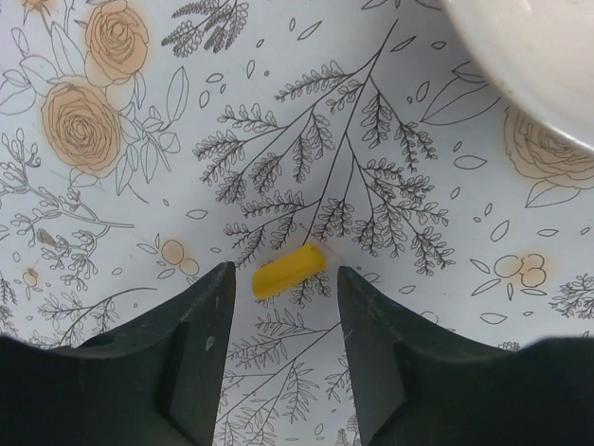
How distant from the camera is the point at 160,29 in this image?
0.134 metres

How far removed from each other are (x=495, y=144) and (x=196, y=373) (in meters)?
0.115

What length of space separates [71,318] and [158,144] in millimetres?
119

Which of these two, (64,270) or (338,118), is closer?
(338,118)

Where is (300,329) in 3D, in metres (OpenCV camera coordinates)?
(0.002, 0.048, 0.167)

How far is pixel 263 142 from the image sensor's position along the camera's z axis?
140 millimetres

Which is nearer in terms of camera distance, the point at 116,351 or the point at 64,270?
the point at 116,351

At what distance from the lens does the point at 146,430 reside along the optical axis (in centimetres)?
6.5

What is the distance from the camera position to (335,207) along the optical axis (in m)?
0.143

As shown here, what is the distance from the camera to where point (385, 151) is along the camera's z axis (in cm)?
13.2

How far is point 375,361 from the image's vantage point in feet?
0.277

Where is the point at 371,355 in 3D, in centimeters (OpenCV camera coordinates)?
(1.8, 3.2, 8.9)

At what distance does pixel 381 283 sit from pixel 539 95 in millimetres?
97

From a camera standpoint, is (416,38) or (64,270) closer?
(416,38)

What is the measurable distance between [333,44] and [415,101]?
3.3 cm

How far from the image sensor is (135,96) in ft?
0.476

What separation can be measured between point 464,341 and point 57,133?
0.174 meters

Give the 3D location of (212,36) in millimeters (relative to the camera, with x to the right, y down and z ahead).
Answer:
(-30, -66, 131)

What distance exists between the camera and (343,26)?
0.397 feet

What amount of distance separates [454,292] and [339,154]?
0.227ft

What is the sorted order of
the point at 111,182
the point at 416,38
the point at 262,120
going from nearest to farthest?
the point at 416,38 < the point at 262,120 < the point at 111,182

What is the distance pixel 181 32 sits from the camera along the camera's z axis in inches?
5.23

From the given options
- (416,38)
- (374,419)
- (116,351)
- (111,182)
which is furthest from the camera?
(111,182)
